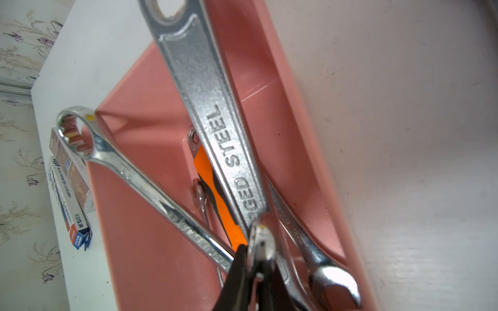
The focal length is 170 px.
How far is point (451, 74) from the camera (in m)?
0.099
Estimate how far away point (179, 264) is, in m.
0.157
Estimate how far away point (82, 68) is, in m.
0.310
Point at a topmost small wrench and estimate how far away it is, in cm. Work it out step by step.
Location: (184, 37)
Endpoints: (191, 120), (237, 99)
Apparent size = sqrt((237 - 191)**2 + (120 - 99)**2) = 51 px
Real size ~ 2.3 cm
Distance = focal length * real size / apparent size = 170 * 2.3 / 51 = 7.7 cm
